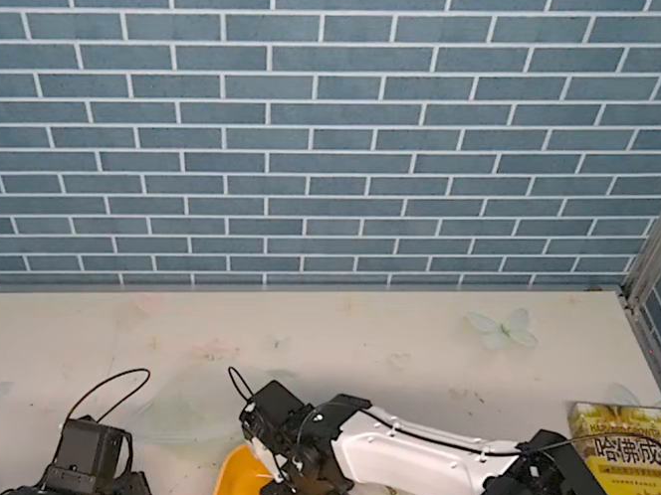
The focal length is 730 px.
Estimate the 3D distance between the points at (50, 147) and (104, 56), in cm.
17.2
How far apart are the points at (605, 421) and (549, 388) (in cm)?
10.6
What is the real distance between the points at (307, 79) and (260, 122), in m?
0.09
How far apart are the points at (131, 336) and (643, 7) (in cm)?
83.2
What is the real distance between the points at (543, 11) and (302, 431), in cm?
62.0
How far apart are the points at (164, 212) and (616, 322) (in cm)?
76.2
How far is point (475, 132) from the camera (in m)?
1.04
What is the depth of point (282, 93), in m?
0.99
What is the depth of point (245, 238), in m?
1.19
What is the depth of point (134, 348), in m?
1.16
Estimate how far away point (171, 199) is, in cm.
113.4
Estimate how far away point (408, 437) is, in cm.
65.3
